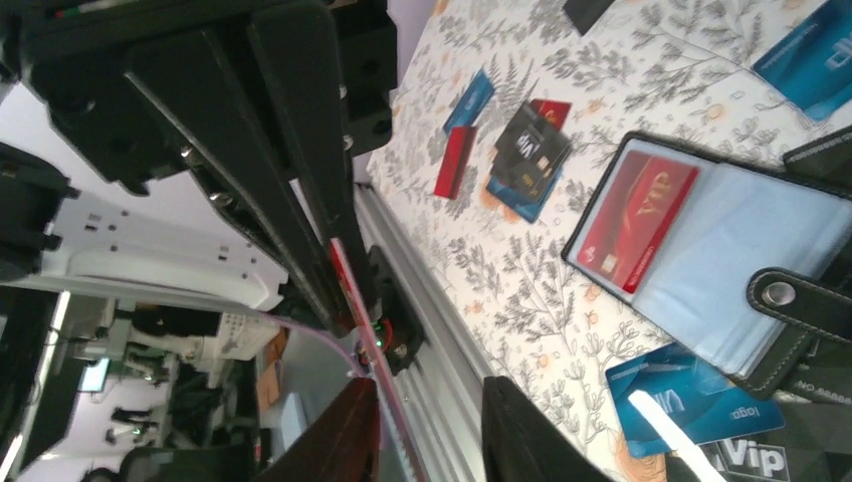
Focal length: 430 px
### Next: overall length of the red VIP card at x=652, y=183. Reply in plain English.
Taking its longest dimension, the red VIP card at x=652, y=183 measures about 8.5 cm.

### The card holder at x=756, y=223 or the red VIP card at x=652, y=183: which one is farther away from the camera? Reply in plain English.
Given the card holder at x=756, y=223 and the red VIP card at x=652, y=183, the farther one from the lens is the red VIP card.

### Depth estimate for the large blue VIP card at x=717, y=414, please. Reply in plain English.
The estimated depth of the large blue VIP card at x=717, y=414 from the camera is 22.2 cm.

